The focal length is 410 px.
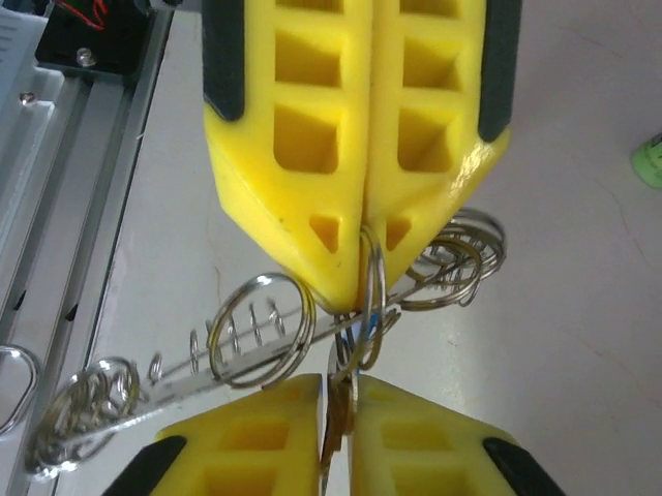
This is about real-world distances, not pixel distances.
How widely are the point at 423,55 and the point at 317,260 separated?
0.129ft

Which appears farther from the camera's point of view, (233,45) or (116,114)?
(116,114)

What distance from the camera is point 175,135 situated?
0.983 feet

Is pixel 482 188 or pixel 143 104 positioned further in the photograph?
pixel 482 188

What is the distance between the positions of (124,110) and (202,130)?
0.193 ft

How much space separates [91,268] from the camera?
25.2 centimetres

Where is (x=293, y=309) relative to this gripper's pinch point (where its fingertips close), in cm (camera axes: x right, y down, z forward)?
(-2.5, 0.6, 17.2)

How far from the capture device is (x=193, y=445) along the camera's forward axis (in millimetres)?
61

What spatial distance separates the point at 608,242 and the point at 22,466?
437 mm

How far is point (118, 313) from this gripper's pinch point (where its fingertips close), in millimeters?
197

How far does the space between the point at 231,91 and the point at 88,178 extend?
25.9cm

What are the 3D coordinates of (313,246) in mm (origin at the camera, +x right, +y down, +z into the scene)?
(-2, 0, 65)

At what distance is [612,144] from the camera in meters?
0.40

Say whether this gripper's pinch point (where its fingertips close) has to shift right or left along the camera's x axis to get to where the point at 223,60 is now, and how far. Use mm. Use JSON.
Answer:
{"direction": "left", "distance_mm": 17}

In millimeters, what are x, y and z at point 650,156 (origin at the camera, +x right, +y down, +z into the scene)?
(300, -85, 376)

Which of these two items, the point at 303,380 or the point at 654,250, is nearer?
the point at 303,380

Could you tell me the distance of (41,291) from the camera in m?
0.24

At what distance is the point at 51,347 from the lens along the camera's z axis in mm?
229

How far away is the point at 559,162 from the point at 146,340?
37.2 cm

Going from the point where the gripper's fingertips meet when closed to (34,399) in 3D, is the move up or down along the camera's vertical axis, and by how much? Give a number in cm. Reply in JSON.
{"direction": "down", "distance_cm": 4.8}

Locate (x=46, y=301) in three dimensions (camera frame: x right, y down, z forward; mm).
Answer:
(-167, 32, 238)

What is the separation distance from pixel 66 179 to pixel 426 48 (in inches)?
10.98

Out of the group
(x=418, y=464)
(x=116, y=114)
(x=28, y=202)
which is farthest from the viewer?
(x=116, y=114)

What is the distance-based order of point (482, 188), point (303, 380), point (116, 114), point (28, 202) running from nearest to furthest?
1. point (303, 380)
2. point (28, 202)
3. point (116, 114)
4. point (482, 188)

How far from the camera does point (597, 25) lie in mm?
478

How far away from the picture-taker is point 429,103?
0.07 metres

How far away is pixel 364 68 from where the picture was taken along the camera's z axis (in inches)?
2.53
